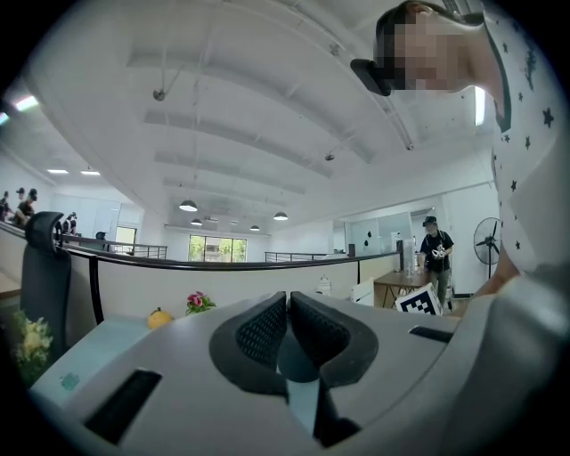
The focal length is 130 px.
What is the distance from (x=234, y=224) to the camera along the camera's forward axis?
6133 millimetres

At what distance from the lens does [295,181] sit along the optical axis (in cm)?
487.5

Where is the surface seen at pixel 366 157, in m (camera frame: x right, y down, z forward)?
(2.255, -1.876, 3.172)

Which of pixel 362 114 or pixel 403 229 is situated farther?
pixel 403 229

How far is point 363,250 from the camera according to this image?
4871 millimetres

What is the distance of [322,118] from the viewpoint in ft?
7.436

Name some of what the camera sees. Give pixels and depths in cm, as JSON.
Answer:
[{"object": "ceiling", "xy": [249, 108], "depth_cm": 209.0}]

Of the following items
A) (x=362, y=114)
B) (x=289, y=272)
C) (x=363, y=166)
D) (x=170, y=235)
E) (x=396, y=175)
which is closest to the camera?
(x=289, y=272)

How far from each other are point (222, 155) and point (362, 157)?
3.851 metres

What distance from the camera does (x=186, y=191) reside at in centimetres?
450.6

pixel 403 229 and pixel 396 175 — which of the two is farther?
pixel 403 229

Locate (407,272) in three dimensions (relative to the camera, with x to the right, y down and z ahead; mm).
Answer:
(1750, 695, 1469)

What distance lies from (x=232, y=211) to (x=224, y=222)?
762 millimetres

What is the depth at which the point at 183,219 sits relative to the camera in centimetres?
521.9

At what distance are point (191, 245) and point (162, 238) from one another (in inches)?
55.21

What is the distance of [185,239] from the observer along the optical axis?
5.103m

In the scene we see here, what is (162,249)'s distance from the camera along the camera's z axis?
4.553 metres

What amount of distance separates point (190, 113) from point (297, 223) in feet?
16.492
